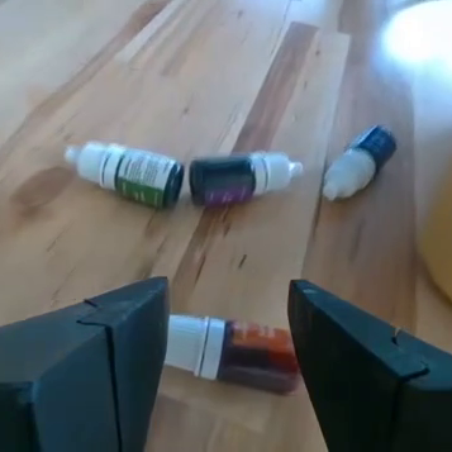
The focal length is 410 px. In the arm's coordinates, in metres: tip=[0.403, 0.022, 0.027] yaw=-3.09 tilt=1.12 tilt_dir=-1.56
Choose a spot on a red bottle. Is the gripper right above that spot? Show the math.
Red bottle: pixel (234, 348)
Going straight down, the gripper lands at: (224, 329)
Error right in the picture ≈ 0.003 m
Error up in the picture ≈ -0.005 m
Picture right, in the arm's axes = (cos(yaw), sin(yaw)) = (cos(-3.09), sin(-3.09)) = (-0.999, -0.052)
Picture up, in the arm's axes = (-sin(yaw), cos(yaw)) = (0.052, -0.999)
Move = error right · picture right + error up · picture up = 0.003 · (-0.999, -0.052) + (-0.005) · (0.052, -0.999) = (-0.003, 0.005) m
Goal = tip + move = (0.403, 0.022) + (-0.003, 0.005) = (0.400, 0.027) m
Length of the move = √((-0.003)² + 0.005²) = 0.006 m
Lined up (within 0.02 m)? 0.006 < 0.02, so yes
